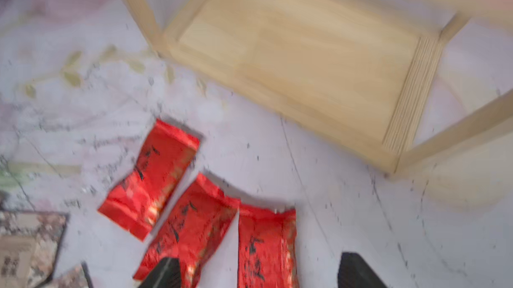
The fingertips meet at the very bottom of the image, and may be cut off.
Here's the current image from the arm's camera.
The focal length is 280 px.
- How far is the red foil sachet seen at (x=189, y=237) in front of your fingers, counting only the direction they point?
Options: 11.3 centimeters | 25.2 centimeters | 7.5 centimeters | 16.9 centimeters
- 11.3 centimeters
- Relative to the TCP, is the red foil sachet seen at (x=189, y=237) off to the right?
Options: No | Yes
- No
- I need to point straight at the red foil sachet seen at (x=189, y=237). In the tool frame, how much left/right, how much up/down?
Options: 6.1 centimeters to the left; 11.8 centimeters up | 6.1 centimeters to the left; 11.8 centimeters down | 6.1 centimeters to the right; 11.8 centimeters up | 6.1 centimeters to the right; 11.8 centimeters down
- 6.1 centimeters to the left; 11.8 centimeters down
